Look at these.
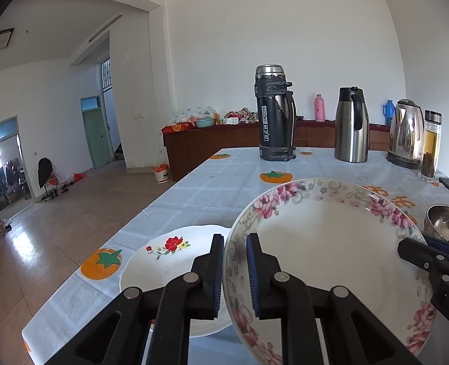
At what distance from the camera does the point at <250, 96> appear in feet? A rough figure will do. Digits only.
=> 8
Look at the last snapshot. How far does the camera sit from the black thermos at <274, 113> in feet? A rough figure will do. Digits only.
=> 2
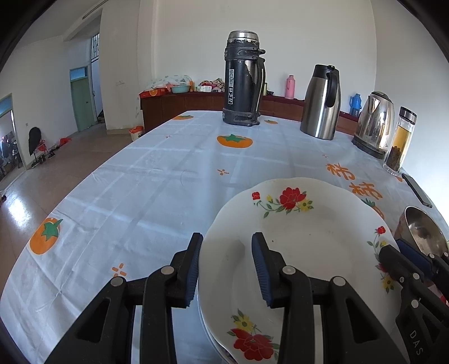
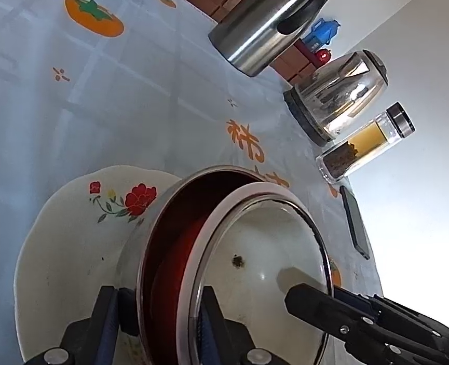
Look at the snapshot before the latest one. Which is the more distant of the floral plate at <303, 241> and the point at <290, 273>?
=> floral plate at <303, 241>
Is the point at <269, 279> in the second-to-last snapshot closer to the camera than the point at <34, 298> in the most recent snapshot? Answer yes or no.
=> yes
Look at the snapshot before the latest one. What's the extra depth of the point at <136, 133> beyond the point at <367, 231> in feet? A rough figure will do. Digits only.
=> 8
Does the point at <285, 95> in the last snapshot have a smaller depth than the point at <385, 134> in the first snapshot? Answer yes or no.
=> yes
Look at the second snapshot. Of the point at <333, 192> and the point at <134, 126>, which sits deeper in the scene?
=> point at <134, 126>
